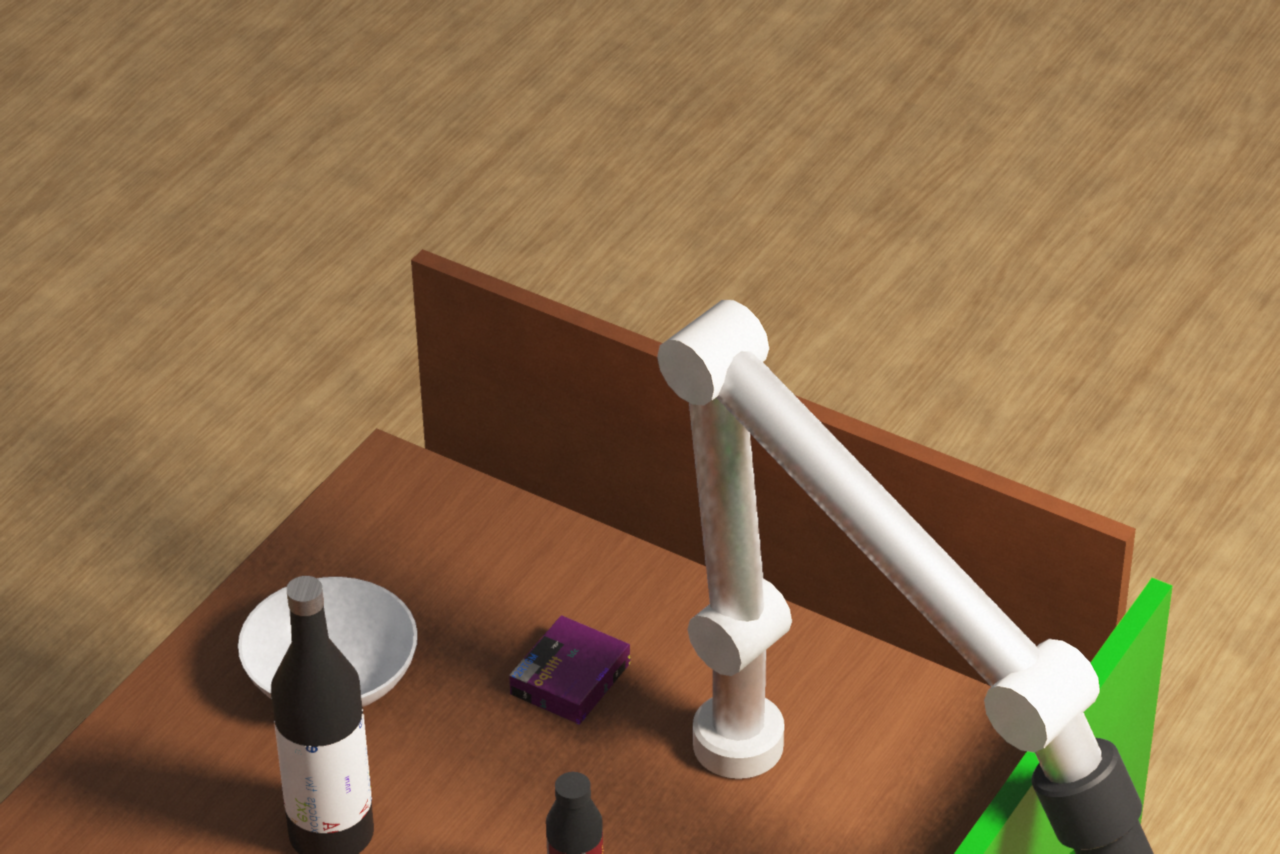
### Which one is more distant from the lens: the surface at [1148, 459] or the box at [570, 669]? Reply in plain English.
The surface at [1148, 459] is deeper.

### How far from the camera would you say the surface at [285, 738] is? Roughly is fine. Reply in plain English.
9 ft or so.

### Is the bottle at [320, 734] more than 20 ft from where the picture was taken?
no

### I want to know how far the surface at [713, 492] is from the camera. Roughly is fine. Reply in plain English.
The surface at [713, 492] sits about 9 ft away.

